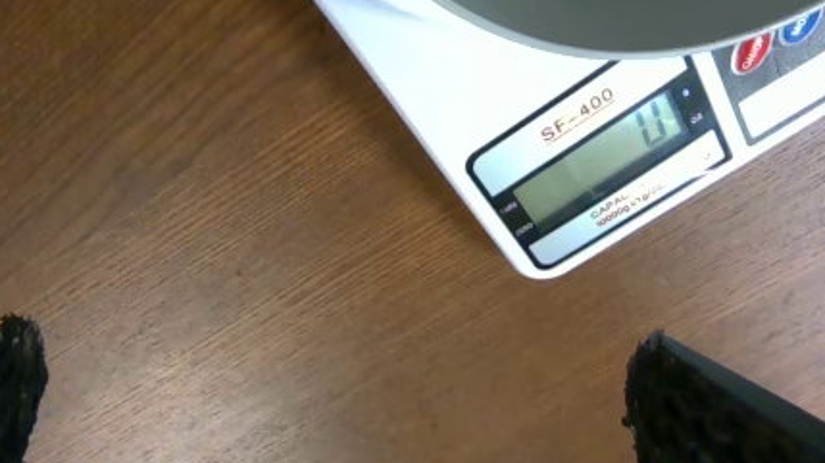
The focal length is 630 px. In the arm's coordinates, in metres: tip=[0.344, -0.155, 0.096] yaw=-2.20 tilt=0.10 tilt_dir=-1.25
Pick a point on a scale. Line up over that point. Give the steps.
Scale: pixel (574, 143)
Where the gripper would land: (324, 128)
Error right in the image: about 0.072 m
Error up in the image: about 0.002 m
Image right, in the arm's axes = (cos(yaw), sin(yaw)) = (cos(-2.20), sin(-2.20)) = (-0.589, -0.808)
Image up, in the arm's axes = (-sin(yaw), cos(yaw)) = (0.808, -0.589)
Move = error right * image right + error up * image up = 0.072 * (-0.589, -0.808) + 0.002 * (0.808, -0.589) = (-0.041, -0.059) m
Target = tip + move = (0.344, -0.155) + (-0.041, -0.059) = (0.303, -0.214) m
Distance to move = sqrt((-0.041)^2 + (-0.059)^2) = 0.072 m
Already lined up (within 0.02 m)? 0.072 >= 0.02, so no
